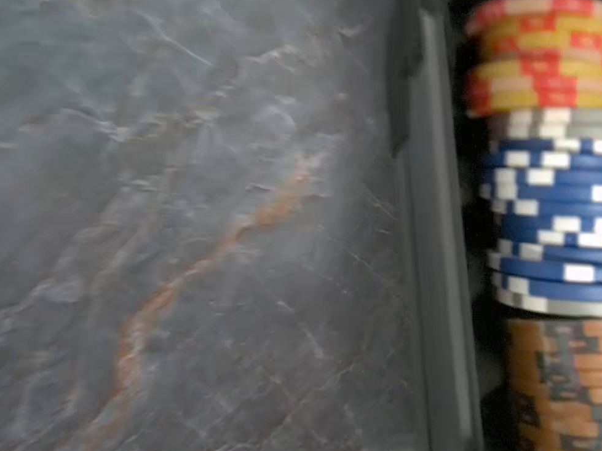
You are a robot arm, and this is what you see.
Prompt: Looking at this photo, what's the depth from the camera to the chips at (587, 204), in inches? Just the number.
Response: 3.3

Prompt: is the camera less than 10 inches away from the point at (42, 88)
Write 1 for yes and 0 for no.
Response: 1

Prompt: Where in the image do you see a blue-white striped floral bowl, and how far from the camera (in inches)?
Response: not in frame

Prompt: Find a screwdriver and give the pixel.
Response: screwdriver not found

